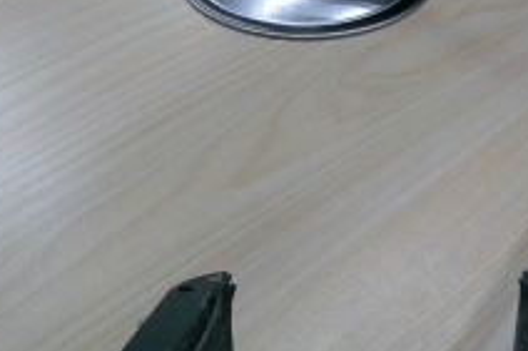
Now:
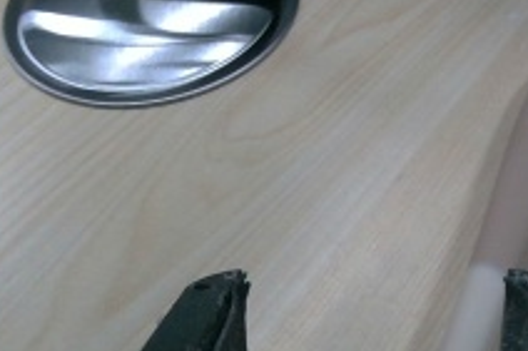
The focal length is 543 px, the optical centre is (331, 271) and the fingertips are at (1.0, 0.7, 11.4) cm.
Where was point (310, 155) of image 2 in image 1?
[432, 97]
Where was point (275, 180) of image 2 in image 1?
[398, 110]
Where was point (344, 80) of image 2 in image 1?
[470, 46]
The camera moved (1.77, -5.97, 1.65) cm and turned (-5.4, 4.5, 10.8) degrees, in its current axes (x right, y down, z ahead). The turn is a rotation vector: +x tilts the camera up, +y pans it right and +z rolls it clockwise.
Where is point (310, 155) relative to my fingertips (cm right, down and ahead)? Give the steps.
Match in image 1: (432, 97)
Lens distortion: small
Corrected for the turn = (432, 97) rotated by (5.4, -4.5, -10.8) degrees = (351, 28)
Shift in y = 28 - 155 = -127 px
Pixels from centre = 28 - 271 = -243 px
Depth = (focal length × move down - pixels from centre × move ahead) / shift = (543 × (-5.97) - (-243) × 1.65) / (-127) = (-3241.71 - (-400.95)) / (-127) = -2840.76 / (-127) = 22.4 cm
Right of the camera = (x - centre x) × depth / focal length = (310 - 331) × 22.4 / 543 = -0.9 cm
Down from the camera = (y - centre y) × depth / focal length = (155 - 271) × 22.4 / 543 = -4.8 cm
Offset = (right, down, depth) - fingertips = (-0.9, -4.8, 22.4) - (1.0, 0.7, 11.4) = (-1.9, -5.5, 11.0) cm
Would the fingertips close on that exact spot? no
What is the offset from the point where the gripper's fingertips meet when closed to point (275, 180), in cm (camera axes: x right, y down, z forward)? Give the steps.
Match in image 1: (398, 110)
Lens distortion: small
Corrected for the turn = (398, 110) rotated by (5.4, -4.5, -10.8) degrees = (320, 48)
Shift in y = 48 - 180 = -132 px
Pixels from centre = 48 - 271 = -223 px
Depth = (focal length × move down - pixels from centre × move ahead) / shift = (543 × (-5.97) - (-223) × 1.65) / (-132) = (-3241.71 - (-367.95)) / (-132) = -2873.76 / (-132) = 21.8 cm
Right of the camera = (x - centre x) × depth / focal length = (275 - 331) × 21.8 / 543 = -2.2 cm
Down from the camera = (y - centre y) × depth / focal length = (180 - 271) × 21.8 / 543 = -3.7 cm
Offset = (right, down, depth) - fingertips = (-2.2, -3.7, 21.8) - (1.0, 0.7, 11.4) = (-3.2, -4.4, 10.4) cm
Would the fingertips close on that exact spot? no
